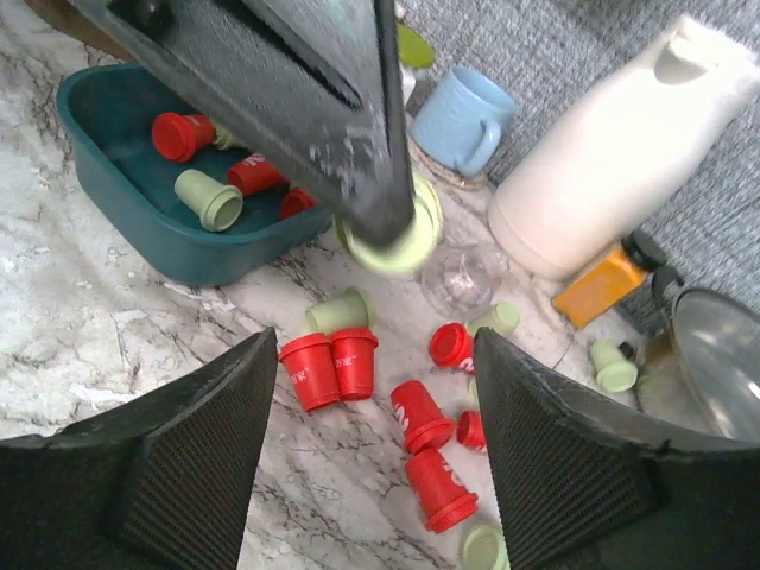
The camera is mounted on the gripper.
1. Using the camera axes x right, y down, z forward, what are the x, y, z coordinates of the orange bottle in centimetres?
[21.7, -1.4, 42.2]
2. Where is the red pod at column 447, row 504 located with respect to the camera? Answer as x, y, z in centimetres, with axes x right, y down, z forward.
[3.7, 12.4, 26.7]
